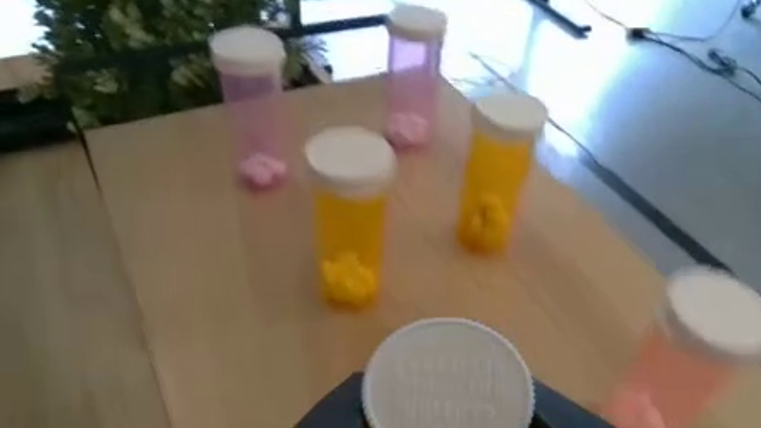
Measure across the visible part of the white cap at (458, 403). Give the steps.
Actual size ≈ 2.5 cm
Opposite edges: (363, 393), (531, 411)
Size in the image = sqrt((531 - 363)^2 + (411 - 393)^2) = 169 px
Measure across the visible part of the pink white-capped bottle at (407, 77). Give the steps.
Actual size ≈ 2.4 cm
Opposite edges: (389, 77), (441, 78)
Size in the image = sqrt((441 - 389)^2 + (78 - 77)^2) = 52 px
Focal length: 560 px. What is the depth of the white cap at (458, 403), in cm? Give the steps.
Distance = focal length * actual size / size in the image = 560 * 2.5 / 169 = 8.3 cm
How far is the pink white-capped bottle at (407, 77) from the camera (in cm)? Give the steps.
Distance = focal length * actual size / size in the image = 560 * 2.4 / 52 = 25.8 cm
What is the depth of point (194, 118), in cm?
28.1
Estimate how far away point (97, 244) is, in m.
0.424
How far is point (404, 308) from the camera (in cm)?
21.0
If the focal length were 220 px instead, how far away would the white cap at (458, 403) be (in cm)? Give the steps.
Distance = focal length * actual size / size in the image = 220 * 2.5 / 169 = 3.3 cm
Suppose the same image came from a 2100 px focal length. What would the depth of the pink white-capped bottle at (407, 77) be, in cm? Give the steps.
Distance = focal length * actual size / size in the image = 2100 * 2.4 / 52 = 96.9 cm
